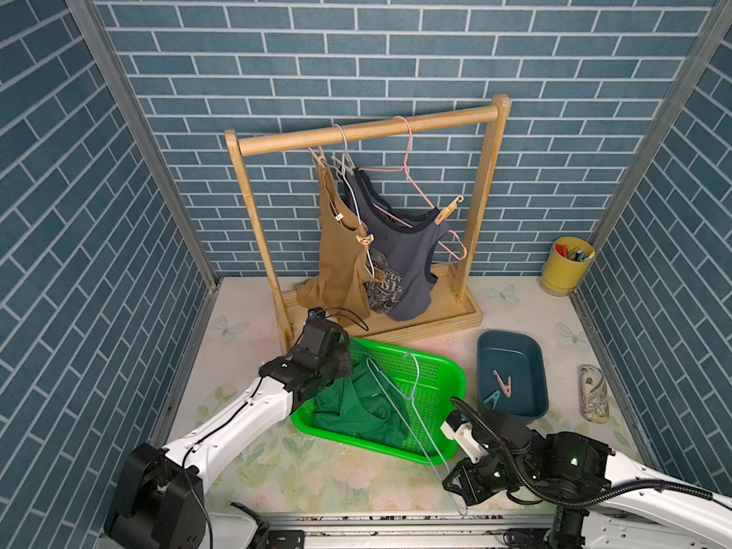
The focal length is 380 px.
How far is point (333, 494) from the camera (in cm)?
82.4
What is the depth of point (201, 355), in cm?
106.0
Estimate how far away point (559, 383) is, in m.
0.998
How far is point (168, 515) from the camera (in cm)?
40.8
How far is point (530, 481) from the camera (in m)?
0.516
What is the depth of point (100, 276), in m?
0.772
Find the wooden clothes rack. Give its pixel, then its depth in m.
(463, 310), 1.156 m
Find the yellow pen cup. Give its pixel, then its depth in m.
(569, 258), 1.157 m
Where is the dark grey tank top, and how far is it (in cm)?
(400, 276), 100.1 cm
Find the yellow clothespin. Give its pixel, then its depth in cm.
(444, 215), 77.1 cm
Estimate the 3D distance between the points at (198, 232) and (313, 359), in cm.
71.2
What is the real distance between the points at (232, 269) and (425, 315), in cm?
64.5
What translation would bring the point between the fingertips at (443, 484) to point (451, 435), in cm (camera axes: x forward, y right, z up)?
-2.8, 1.0, 9.9
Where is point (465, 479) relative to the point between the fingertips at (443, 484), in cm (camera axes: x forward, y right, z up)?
-9.2, 2.0, 5.0
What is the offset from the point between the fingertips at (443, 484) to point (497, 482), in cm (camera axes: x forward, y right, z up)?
-10.6, 6.8, 5.1
